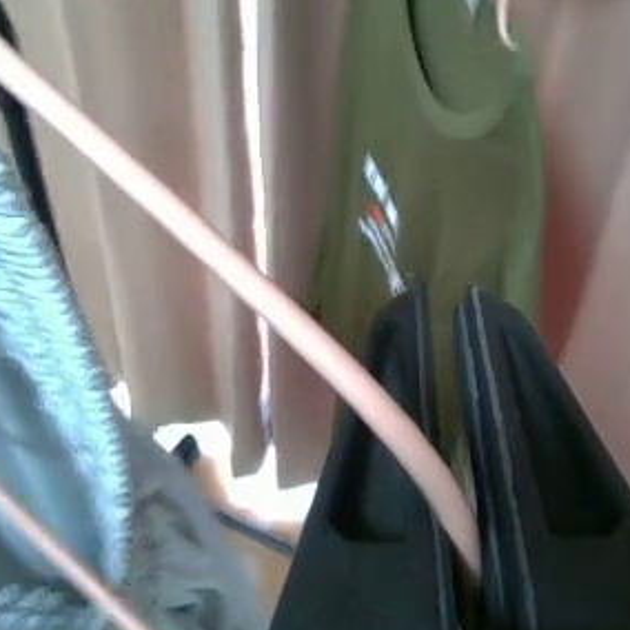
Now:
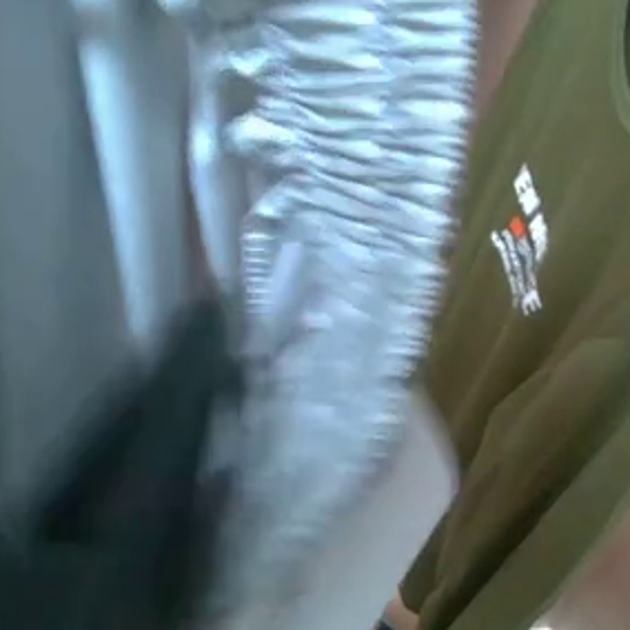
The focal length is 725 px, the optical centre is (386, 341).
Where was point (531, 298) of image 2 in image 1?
[396, 280]
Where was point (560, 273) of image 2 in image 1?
[411, 252]
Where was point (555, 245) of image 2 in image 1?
[402, 226]
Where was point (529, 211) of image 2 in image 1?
[382, 199]
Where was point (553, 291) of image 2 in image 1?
[410, 269]
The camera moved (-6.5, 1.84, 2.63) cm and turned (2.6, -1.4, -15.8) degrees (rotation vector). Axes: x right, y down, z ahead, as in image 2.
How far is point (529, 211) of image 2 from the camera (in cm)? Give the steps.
Same point in image 1: (382, 199)
Lens distortion: small
Corrected for the turn = (382, 199) rotated by (-2.6, 1.4, 15.8) degrees = (434, 239)
Disparity in x = 434 - 529 = -95 px
Pixels from centre = 434 - 386 = 48 px
Depth = (focal length · move right - pixels from centre · move ahead) / disparity = (725 · (-6.5) - 48 · 2.63) / (-95) = (-4712.5 - 126.24) / (-95) = -4838.74 / (-95) = 50.9 cm
